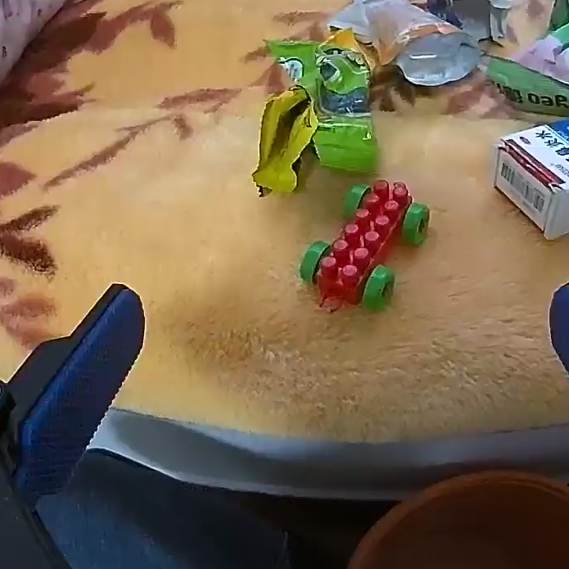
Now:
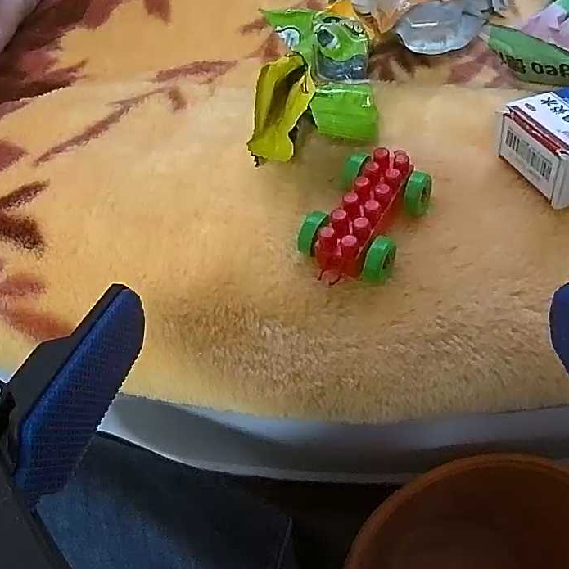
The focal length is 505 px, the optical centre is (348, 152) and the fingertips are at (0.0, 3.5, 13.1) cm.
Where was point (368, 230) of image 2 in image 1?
[368, 260]
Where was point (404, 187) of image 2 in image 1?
[403, 219]
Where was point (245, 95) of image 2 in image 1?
[248, 124]
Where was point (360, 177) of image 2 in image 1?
[360, 208]
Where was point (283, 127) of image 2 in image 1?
[287, 158]
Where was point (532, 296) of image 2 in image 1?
[524, 323]
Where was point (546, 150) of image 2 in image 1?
[539, 183]
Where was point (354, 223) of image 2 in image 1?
[354, 253]
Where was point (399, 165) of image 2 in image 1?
[398, 197]
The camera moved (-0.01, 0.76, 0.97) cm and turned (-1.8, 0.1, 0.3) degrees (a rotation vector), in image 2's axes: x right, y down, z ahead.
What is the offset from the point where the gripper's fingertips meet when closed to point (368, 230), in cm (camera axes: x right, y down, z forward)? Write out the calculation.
In image 1: (368, 260)
Lens distortion: too large to triangulate
Estimated depth ≈ 20.0 cm
Right of the camera = (x - centre x) * depth / focal length = (368 - 348) * 20.0 / 505 = 0.8 cm
Down from the camera = (y - centre y) * depth / focal length = (230 - 152) * 20.0 / 505 = 3.1 cm
Offset = (right, down, depth) - fingertips = (0.8, 3.1, 20.0) - (0.0, 3.5, 13.1) = (0.8, -0.4, 6.9) cm
Would the fingertips close on that exact spot? no
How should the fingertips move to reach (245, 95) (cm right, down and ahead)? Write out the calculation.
In image 1: (248, 124)
Lens distortion: small
With the camera's turn undone = (248, 124) rotated by (1.8, -0.1, -0.3) degrees = (247, 109)
Disparity in y = 109 - 95 = 14 px
Pixels from centre = 109 - 152 = -43 px
Depth = (focal length * move down - pixels from centre * move ahead) / disparity = (505 * 0.76 - (-43) * 0.97) / 14 = (383.8 - (-41.71)) / 14 = 425.51 / 14 = 30.4 cm
Right of the camera = (x - centre x) * depth / focal length = (245 - 348) * 30.4 / 505 = -6.2 cm
Down from the camera = (y - centre y) * depth / focal length = (95 - 152) * 30.4 / 505 = -3.4 cm
Offset = (right, down, depth) - fingertips = (-6.2, -3.4, 30.4) - (0.0, 3.5, 13.1) = (-6.2, -6.9, 17.3) cm
Would the fingertips close on that exact spot? no
